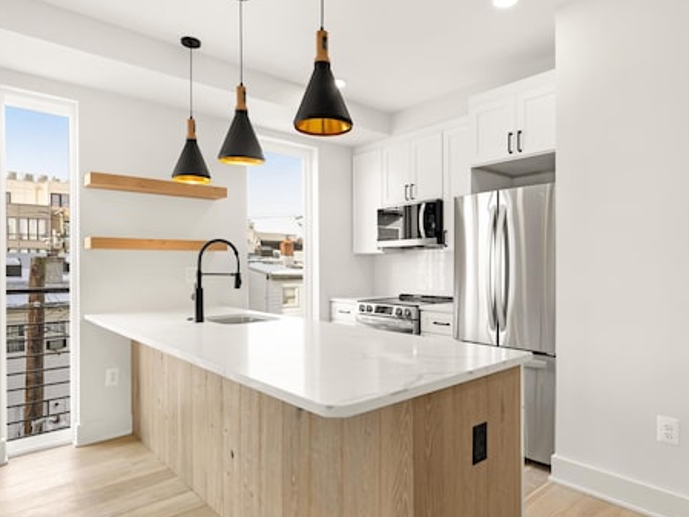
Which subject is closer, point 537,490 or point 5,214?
point 537,490

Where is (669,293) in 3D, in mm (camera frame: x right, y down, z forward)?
(1535, 167, 2122)

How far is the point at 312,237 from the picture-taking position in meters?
4.59

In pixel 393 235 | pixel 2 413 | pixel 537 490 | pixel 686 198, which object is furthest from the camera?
pixel 393 235

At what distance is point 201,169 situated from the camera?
2817 mm

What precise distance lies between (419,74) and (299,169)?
1.54m

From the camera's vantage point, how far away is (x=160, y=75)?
122 inches

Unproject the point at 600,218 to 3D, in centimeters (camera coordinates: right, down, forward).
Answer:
(134, -21, 239)

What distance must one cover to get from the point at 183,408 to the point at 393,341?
1.40 metres

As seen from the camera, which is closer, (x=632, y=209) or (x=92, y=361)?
(x=632, y=209)

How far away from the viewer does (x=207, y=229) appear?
150 inches

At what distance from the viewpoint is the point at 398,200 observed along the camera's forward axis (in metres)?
4.31

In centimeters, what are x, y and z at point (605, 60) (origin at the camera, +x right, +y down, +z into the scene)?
(135, -102, 239)

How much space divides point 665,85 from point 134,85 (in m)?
3.13

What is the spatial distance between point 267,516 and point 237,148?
1.69m

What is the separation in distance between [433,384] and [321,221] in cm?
337

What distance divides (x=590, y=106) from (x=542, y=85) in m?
0.56

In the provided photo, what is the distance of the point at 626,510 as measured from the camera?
2.21 metres

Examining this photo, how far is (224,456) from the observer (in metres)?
2.25

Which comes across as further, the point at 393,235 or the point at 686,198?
the point at 393,235

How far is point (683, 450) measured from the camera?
2.06 m

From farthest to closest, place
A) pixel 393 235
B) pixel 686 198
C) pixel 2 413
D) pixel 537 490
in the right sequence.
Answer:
pixel 393 235
pixel 2 413
pixel 537 490
pixel 686 198

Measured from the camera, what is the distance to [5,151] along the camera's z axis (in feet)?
10.2
